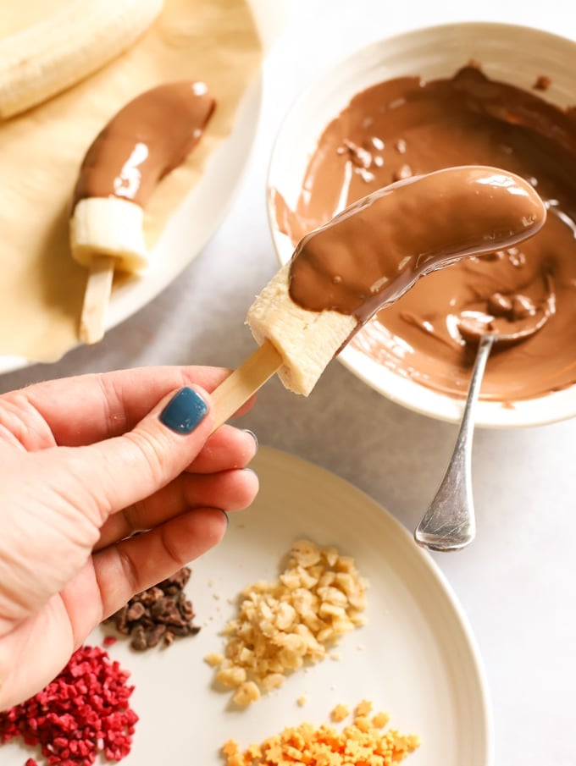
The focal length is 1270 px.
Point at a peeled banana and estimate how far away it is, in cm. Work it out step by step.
Position in the image: (296, 333)
Opposite edges: (264, 287), (324, 370)
Span in the image = √((324 − 264)² + (370 − 287)²) = 102 px
True span ≈ 3.2 cm
Distance from the camera = focal length × true span ÷ span in the image = 1270 × 3.2 ÷ 102 = 39.8 cm
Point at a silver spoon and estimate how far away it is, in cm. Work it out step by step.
Position in the image: (457, 475)
Opposite edges: (437, 548), (549, 300)
Span in the image = √((549 − 437)² + (548 − 300)²) = 272 px
True span ≈ 10.2 cm
Distance from the camera = focal length × true span ÷ span in the image = 1270 × 10.2 ÷ 272 = 47.6 cm
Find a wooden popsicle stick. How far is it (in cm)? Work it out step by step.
Position in the image: (245, 382)
Opposite edges: (213, 432), (274, 348)
Span in the image = √((274 − 213)² + (432 − 348)²) = 104 px
True span ≈ 3.4 cm
Distance from the camera = focal length × true span ÷ span in the image = 1270 × 3.4 ÷ 104 = 41.5 cm
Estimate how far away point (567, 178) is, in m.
0.522
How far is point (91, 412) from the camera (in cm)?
46.1
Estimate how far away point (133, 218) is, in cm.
50.9
